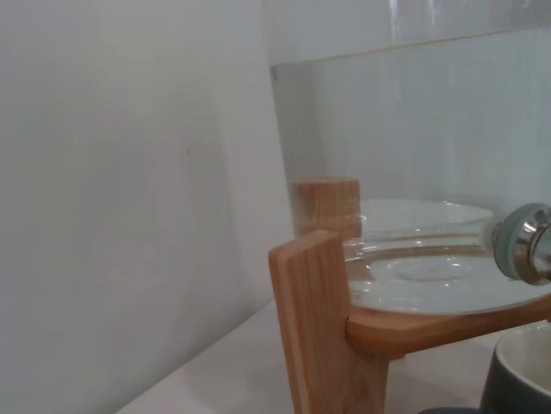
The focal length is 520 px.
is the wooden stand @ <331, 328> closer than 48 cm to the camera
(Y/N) Y
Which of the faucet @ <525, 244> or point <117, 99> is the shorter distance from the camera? the faucet @ <525, 244>
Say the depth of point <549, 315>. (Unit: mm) 230 mm
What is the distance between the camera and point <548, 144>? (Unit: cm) 21.0 cm
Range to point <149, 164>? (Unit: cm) 38.4 cm
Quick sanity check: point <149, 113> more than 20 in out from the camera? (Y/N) N
